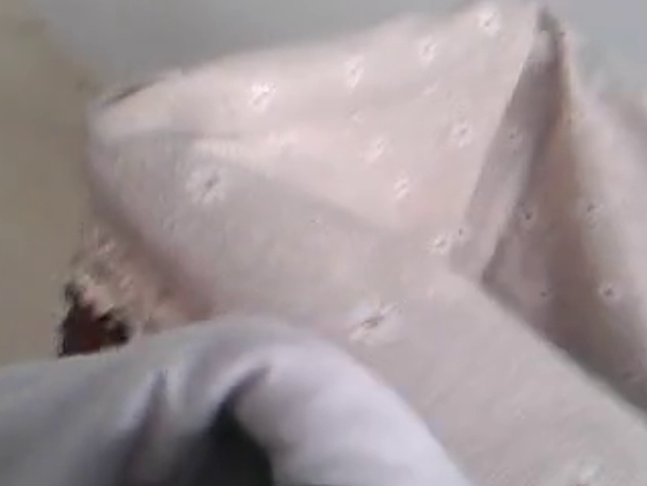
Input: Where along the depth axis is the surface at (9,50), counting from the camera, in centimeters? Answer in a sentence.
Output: From the lens, the surface at (9,50) is about 97.8 cm away.
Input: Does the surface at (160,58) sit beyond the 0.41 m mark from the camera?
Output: Yep
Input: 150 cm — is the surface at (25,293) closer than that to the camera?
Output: Yep
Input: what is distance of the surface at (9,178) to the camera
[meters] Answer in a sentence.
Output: The surface at (9,178) appears at a camera distance of 0.810 m.
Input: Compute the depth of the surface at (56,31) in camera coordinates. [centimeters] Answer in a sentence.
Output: From where the picture was taken, the surface at (56,31) is about 101.7 cm away.
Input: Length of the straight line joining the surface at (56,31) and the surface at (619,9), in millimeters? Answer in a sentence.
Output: The segment joining the surface at (56,31) and the surface at (619,9) has a length of 634 mm.
